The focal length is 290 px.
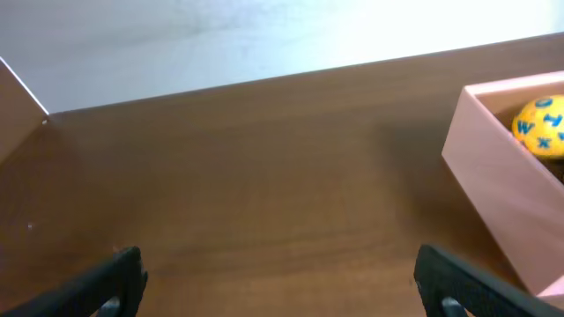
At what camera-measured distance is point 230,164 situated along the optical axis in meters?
0.437

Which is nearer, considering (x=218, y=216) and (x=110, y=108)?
(x=218, y=216)

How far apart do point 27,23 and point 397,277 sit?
2.419ft

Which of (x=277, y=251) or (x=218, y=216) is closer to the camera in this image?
(x=277, y=251)

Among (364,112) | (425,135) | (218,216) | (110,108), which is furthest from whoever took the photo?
(110,108)

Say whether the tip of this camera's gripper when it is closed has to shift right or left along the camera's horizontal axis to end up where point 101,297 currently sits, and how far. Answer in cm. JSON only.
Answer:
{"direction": "left", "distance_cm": 4.6}

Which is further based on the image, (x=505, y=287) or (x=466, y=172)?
(x=466, y=172)

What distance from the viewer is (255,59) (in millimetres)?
585

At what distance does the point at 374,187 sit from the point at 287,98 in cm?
25.8

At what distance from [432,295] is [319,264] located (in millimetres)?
226

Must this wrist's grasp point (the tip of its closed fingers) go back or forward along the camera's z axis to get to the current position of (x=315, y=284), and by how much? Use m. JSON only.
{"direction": "forward", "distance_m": 0.192}

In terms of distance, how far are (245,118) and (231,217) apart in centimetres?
21.5

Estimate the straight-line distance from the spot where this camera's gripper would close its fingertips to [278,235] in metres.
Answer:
0.246

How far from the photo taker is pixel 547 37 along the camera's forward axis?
0.552 m

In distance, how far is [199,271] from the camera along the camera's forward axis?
31.7 centimetres

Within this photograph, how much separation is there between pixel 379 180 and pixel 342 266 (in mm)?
126

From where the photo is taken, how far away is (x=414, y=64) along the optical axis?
1.833 feet

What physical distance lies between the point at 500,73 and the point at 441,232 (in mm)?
362

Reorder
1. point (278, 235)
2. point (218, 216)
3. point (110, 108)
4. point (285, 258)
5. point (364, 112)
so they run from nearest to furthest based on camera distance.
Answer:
point (285, 258) < point (278, 235) < point (218, 216) < point (364, 112) < point (110, 108)

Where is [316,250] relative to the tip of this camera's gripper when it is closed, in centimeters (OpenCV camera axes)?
(3.7, 6.6, 21.8)

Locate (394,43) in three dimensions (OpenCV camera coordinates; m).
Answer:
(0.221, -0.232, 0.569)

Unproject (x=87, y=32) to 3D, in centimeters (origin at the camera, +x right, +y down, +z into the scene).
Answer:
(-37.4, -24.3, 54.0)

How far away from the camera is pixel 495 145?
0.273 metres

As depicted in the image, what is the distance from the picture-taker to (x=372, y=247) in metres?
0.305

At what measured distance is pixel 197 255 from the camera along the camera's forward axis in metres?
0.332

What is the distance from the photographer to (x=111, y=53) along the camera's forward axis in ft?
1.868

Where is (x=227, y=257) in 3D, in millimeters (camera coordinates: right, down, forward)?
(-64, 112, 324)
